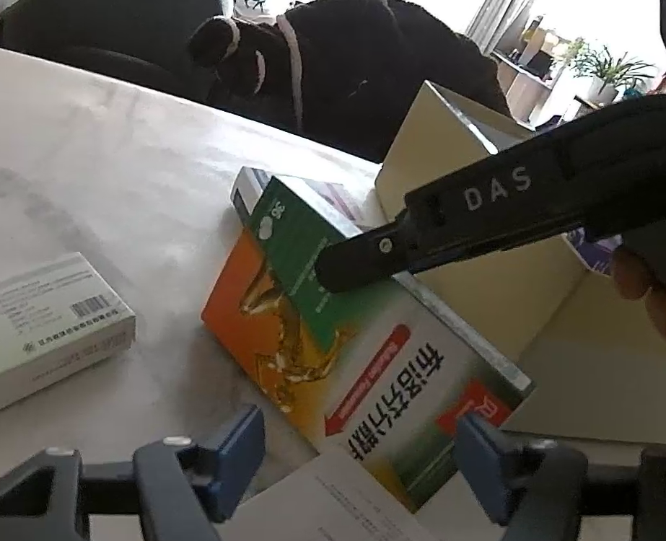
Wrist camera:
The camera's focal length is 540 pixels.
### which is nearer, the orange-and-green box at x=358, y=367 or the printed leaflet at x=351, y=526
the printed leaflet

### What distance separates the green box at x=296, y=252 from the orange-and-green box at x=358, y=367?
approximately 55 millimetres

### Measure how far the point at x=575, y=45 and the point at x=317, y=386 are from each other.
approximately 4034 millimetres

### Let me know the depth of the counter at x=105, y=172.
approximately 348 millimetres

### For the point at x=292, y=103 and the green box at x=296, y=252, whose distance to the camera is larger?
the point at x=292, y=103

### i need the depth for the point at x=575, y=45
approximately 3421 millimetres

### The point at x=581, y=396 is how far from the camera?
approximately 282 millimetres

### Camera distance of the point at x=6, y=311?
approximately 194 millimetres

